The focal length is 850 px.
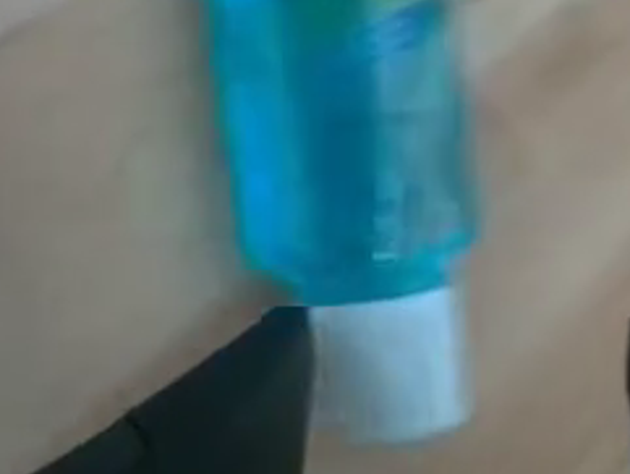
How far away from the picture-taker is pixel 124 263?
12.1 cm

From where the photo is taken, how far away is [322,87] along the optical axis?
109 millimetres

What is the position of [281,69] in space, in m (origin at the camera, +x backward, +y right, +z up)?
(-0.110, -0.004, 0.022)

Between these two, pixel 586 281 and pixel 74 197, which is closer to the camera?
pixel 74 197

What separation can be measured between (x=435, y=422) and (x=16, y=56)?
0.074 m

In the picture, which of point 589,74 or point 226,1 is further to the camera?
point 589,74

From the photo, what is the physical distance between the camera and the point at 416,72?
0.112 metres

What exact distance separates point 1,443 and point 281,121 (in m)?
0.055

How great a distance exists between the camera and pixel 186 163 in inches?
4.87

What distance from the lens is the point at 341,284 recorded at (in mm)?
111

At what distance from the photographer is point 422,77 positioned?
11.3 centimetres

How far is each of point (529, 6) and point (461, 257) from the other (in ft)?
0.155

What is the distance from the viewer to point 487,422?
144mm

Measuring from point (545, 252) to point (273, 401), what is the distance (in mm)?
79

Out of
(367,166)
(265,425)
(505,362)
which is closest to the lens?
(265,425)

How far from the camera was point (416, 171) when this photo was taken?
0.111 meters

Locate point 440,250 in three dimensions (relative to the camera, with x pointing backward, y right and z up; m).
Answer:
(-0.114, 0.017, -0.002)

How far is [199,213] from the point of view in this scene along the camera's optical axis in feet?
0.409

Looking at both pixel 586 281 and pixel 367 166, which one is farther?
pixel 586 281

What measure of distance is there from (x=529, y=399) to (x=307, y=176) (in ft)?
0.215

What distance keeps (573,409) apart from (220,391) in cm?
9.0

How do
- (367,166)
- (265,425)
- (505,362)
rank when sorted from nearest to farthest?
(265,425) < (367,166) < (505,362)

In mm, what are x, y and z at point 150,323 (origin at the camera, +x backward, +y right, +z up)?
(-122, -23, -12)
